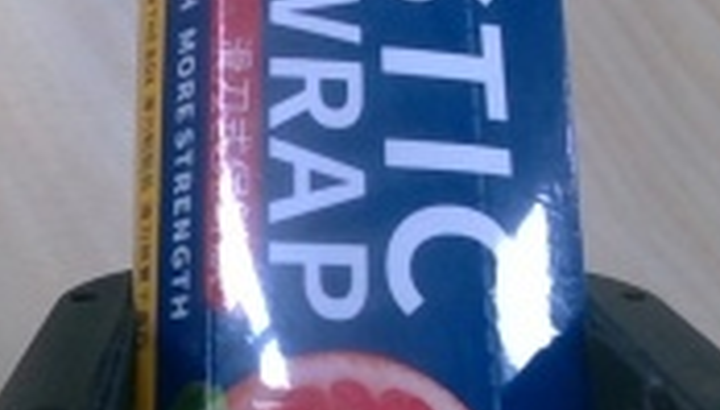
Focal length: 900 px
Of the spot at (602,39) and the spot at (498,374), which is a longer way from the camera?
spot at (602,39)
